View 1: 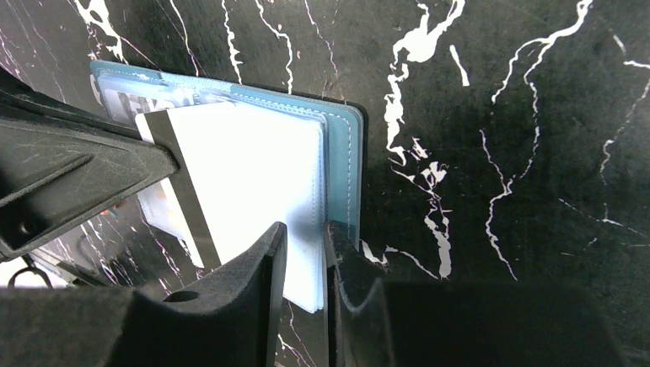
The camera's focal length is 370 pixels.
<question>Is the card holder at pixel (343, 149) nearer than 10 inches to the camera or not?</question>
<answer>yes</answer>
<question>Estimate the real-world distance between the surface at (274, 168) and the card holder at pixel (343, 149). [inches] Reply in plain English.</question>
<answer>Close to 1.2 inches.</answer>
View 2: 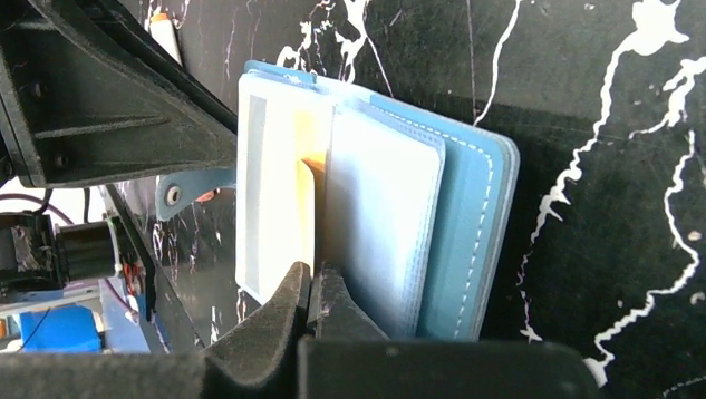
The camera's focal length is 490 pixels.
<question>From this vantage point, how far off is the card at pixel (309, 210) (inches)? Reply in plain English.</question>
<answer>Depth: 6.5 inches.</answer>
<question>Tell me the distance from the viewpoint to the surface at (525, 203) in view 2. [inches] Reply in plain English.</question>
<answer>4.4 inches.</answer>
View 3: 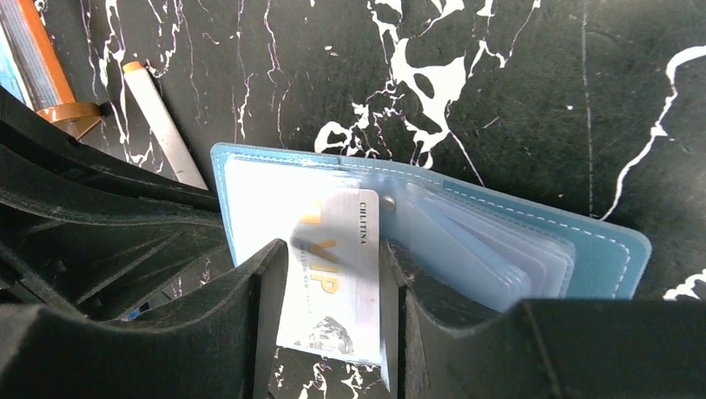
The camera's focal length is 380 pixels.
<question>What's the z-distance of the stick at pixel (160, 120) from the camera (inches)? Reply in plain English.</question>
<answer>8.9 inches.</answer>
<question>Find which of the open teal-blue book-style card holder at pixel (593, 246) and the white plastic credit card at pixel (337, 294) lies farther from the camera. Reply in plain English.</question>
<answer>The white plastic credit card is further.</answer>
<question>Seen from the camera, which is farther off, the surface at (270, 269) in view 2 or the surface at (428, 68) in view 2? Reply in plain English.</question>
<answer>The surface at (270, 269) in view 2 is the more distant one.</answer>
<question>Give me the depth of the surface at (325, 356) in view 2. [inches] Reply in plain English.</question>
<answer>It's about 1.3 inches away.</answer>
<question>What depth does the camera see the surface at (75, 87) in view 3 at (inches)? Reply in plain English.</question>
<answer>Maybe 12.4 inches.</answer>
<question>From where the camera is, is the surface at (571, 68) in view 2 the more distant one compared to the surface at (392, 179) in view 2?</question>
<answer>no</answer>
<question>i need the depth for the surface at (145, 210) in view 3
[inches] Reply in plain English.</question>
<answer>5.9 inches or so.</answer>
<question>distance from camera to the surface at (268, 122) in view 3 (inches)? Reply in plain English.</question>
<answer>Its depth is about 7.1 inches.</answer>
